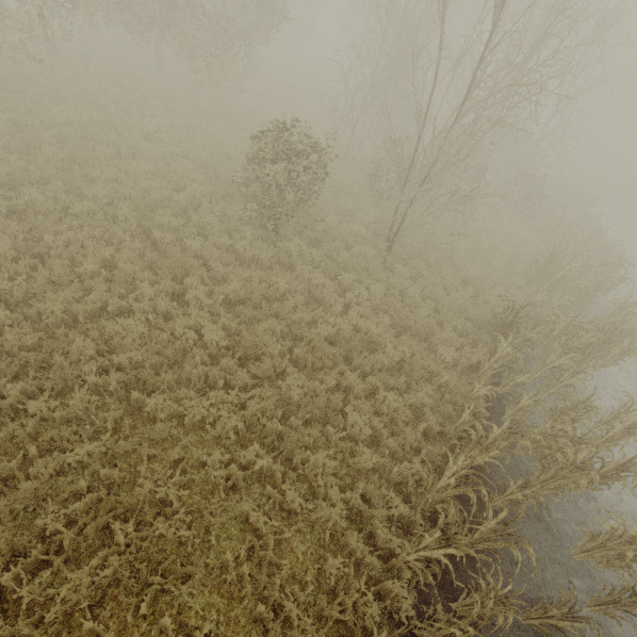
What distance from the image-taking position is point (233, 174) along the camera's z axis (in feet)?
37.6

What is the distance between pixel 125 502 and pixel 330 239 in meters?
9.22

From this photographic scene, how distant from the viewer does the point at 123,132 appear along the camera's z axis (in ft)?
40.6

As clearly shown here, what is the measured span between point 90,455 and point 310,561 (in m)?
3.68

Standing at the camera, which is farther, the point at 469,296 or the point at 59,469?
the point at 469,296

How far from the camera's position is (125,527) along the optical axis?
4.68 meters

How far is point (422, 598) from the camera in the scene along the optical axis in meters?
5.27

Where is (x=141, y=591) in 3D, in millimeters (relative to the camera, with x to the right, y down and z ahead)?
(-2234, 3431, 4299)

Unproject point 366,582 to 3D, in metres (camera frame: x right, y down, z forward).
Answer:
(0.72, 3.93, 5.17)

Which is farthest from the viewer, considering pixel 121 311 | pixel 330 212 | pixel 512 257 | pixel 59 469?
pixel 512 257

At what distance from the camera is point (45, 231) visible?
25.4 feet

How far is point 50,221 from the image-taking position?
7656mm

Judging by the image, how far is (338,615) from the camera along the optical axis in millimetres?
4512

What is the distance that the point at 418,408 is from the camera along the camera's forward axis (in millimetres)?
7886

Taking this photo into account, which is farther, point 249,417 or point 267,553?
point 249,417

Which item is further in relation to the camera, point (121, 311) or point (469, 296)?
point (469, 296)

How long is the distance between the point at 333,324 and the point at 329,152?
5.56 meters

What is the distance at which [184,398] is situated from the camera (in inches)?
245

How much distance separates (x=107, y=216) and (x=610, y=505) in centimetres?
1380

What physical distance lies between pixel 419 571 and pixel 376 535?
0.72 m

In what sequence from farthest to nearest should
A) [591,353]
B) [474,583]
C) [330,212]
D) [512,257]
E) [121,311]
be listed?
[512,257], [330,212], [591,353], [121,311], [474,583]

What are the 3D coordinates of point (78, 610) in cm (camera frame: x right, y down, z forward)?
(-283, 344, 401)

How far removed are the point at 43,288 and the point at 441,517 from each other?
8172 millimetres
